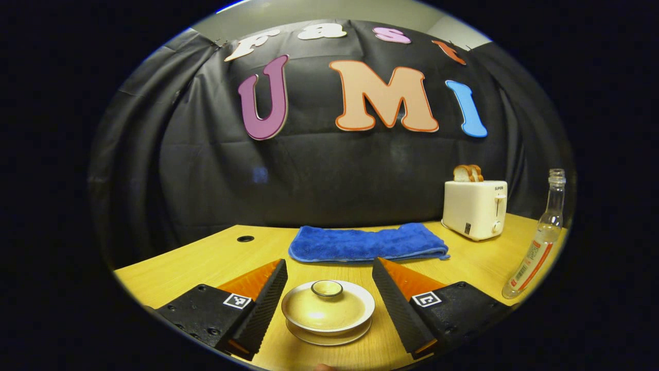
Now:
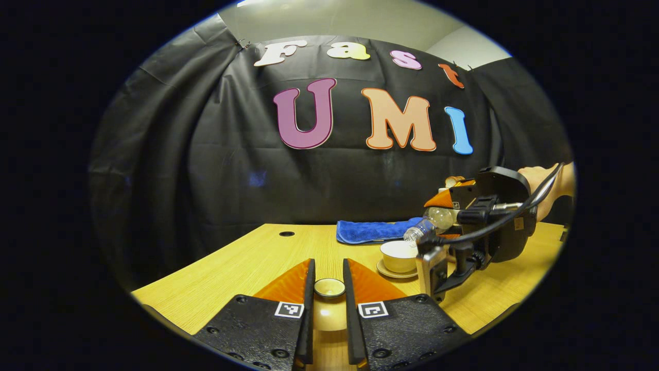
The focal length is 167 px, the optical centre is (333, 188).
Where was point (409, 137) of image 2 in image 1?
[398, 114]
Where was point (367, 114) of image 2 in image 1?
[337, 89]
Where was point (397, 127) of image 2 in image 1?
[380, 102]
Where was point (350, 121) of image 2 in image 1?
[318, 101]
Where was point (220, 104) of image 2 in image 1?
[189, 103]
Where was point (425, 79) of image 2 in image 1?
[416, 52]
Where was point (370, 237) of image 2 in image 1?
[326, 256]
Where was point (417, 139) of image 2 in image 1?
[410, 117]
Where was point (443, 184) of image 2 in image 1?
[450, 176]
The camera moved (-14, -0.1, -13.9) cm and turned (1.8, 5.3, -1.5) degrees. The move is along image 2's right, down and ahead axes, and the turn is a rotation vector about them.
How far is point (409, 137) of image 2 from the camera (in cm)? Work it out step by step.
Match in image 1: (398, 114)
Lens distortion: too large to triangulate
Depth by eye ≈ 57.9 cm
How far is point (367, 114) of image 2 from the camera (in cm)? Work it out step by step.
Match in image 1: (337, 89)
Lens distortion: too large to triangulate
Depth by eye ≈ 56.8 cm
